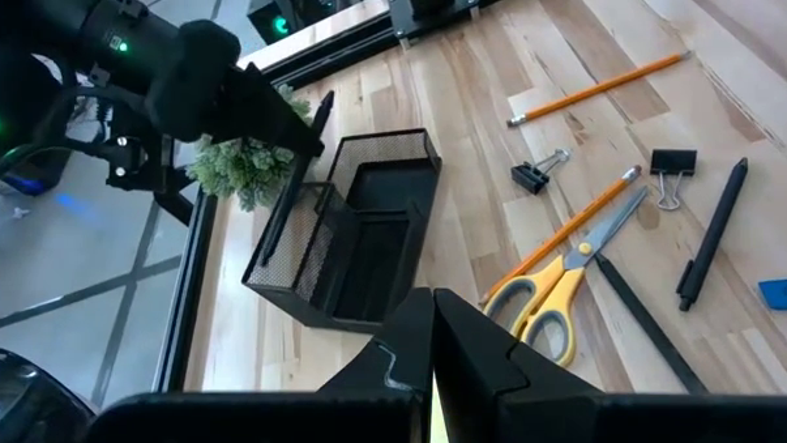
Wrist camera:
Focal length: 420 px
### Does the black pen near 689,286 appear on the left or right relative to the tool tip? Reply in plain English.
Pretty sure it's right.

### How much left-right adjustment before the fingers are lined up with the scissors? Reply in plain English.
Around 9.8 cm to the right.

### Depth of the scissors from the viewer? Reply in plain English.
I'd say 34.1 cm.

### How far must you still advance to be level with the black pen near 689,286? Reply in plain English.
Estimated 17.7 cm.

